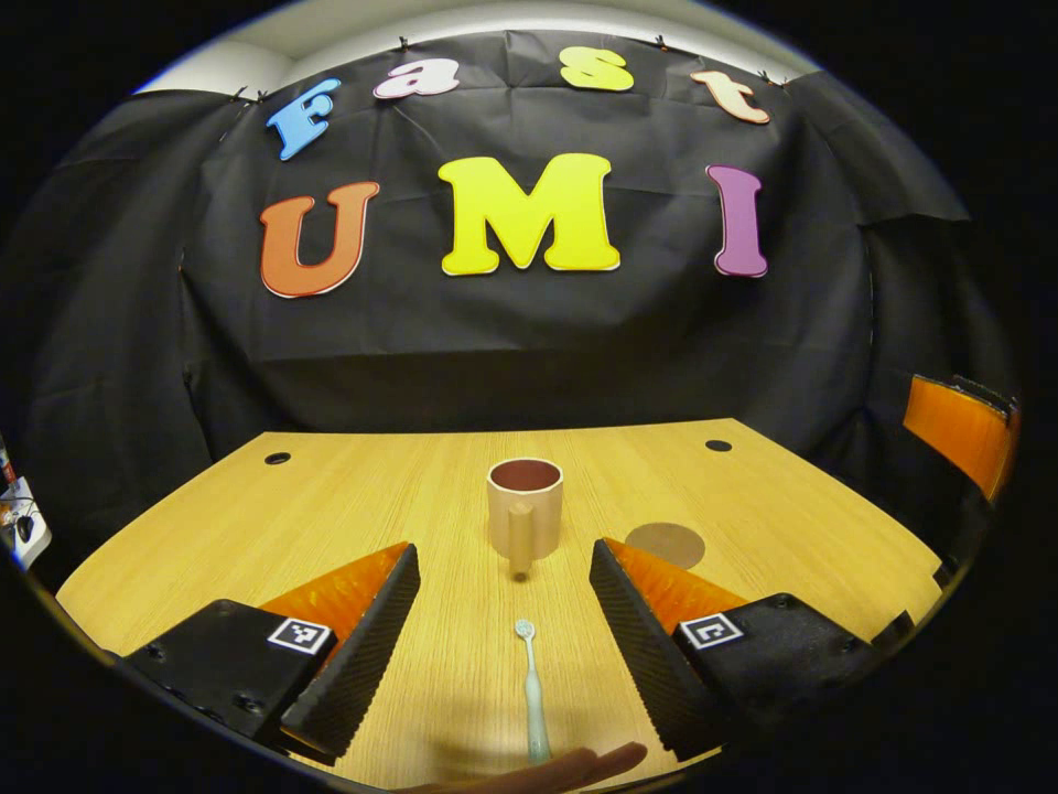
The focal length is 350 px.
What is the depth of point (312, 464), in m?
0.519
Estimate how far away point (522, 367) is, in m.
0.654
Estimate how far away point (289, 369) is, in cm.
63.4
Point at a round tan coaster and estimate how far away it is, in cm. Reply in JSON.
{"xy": [669, 542], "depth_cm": 32.2}
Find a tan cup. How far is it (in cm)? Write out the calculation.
Location: (522, 478)
Edges: (488, 516), (560, 516)
Size in pixels = 560 - 488 = 72 px
Real size ≈ 6.6 cm
Distance = focal length · real size / size in pixels = 350 · 6.6 / 72 = 32.1 cm
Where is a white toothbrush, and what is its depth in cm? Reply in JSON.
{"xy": [522, 624], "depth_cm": 23.5}
